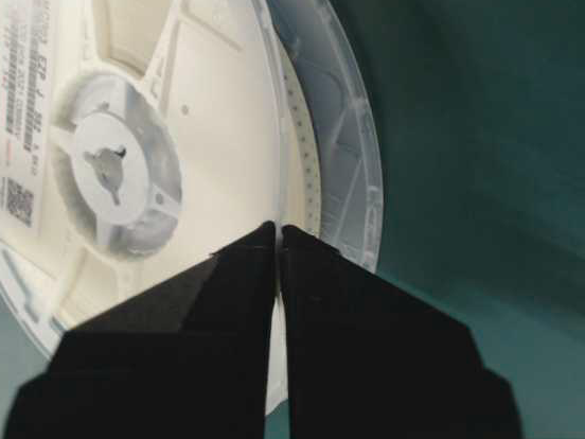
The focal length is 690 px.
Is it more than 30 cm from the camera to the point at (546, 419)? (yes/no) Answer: No
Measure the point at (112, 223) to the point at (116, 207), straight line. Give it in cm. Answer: 0.7 cm
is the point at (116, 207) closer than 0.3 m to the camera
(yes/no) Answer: Yes
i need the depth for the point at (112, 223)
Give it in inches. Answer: 8.8 in
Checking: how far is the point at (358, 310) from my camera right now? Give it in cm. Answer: 9.4 cm
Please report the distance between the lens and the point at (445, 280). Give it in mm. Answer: 168 mm
